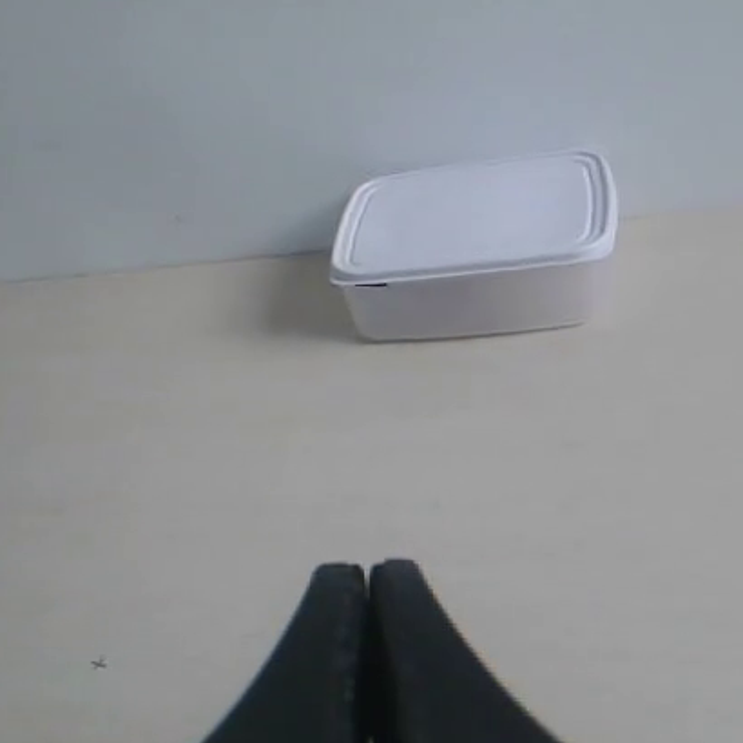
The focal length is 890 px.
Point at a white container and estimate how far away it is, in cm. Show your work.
Location: (475, 245)
Opposite edges: (331, 267), (617, 233)
Apparent size = sqrt((617 - 331)**2 + (267 - 233)**2) = 288 px
Real size ~ 18.2 cm
Distance = focal length * real size / apparent size = 890 * 18.2 / 288 = 56.2 cm
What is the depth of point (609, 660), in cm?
40.8
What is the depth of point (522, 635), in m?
0.427
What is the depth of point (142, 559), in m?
0.523
